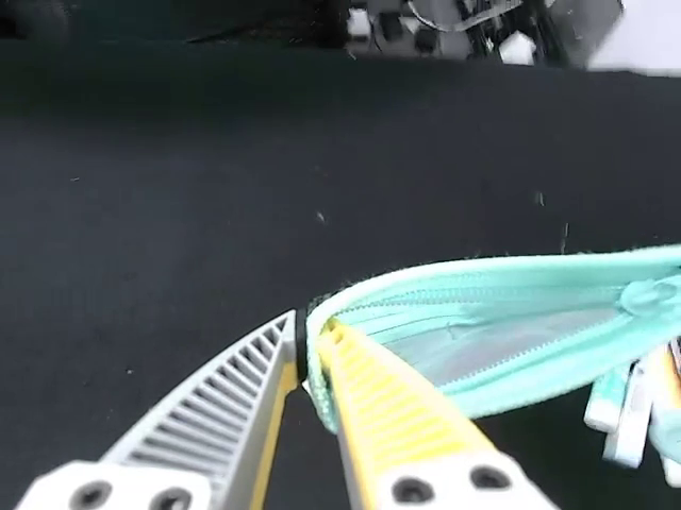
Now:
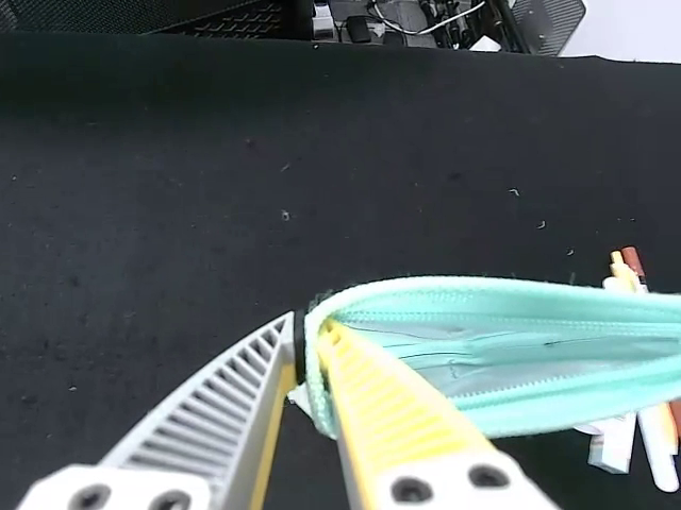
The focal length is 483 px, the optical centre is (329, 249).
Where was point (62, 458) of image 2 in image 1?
hidden
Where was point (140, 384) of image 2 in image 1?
hidden
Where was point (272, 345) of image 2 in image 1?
on the gripper
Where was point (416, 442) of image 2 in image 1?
on the gripper
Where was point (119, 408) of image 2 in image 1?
hidden
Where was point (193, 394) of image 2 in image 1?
on the gripper
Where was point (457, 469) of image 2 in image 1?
on the gripper
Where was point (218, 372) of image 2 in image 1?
on the gripper
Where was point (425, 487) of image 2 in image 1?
on the gripper
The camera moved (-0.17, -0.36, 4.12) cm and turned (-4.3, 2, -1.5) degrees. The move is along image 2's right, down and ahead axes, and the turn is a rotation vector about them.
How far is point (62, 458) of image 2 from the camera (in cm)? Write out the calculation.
Same point in image 1: hidden, so can't triangulate
Depth ≈ 25.9 cm
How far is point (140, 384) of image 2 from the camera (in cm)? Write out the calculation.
Same point in image 1: hidden, so can't triangulate
Depth ≈ 27.7 cm
